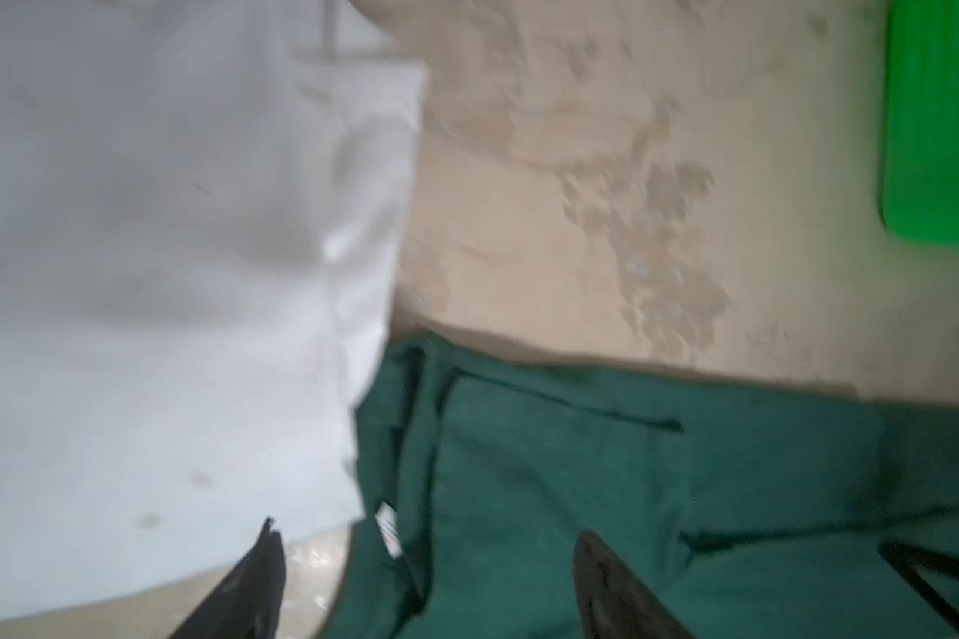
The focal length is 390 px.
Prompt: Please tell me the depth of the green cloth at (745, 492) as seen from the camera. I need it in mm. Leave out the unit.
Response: 319

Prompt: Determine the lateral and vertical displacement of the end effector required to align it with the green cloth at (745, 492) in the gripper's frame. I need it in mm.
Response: 260 right, then 170 down

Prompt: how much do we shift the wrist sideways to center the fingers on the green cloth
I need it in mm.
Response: 260 right

